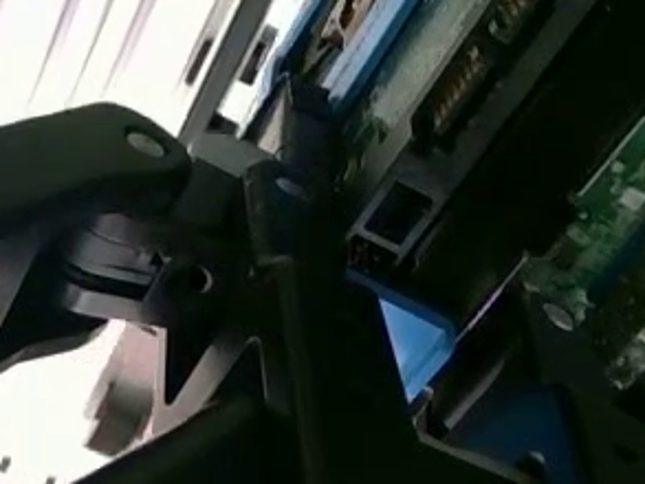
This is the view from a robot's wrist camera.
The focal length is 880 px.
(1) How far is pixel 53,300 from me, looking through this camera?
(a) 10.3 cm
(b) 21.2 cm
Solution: (a) 10.3 cm
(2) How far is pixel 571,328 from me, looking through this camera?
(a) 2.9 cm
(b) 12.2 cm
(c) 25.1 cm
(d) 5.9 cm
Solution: (b) 12.2 cm
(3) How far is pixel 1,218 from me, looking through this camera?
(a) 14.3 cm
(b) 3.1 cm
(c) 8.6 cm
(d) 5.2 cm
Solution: (c) 8.6 cm
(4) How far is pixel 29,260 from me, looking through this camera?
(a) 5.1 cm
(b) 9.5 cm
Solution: (b) 9.5 cm
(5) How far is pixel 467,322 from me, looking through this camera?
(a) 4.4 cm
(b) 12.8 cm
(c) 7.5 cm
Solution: (b) 12.8 cm
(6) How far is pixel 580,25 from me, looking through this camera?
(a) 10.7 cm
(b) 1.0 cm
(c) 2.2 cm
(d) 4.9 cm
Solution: (a) 10.7 cm
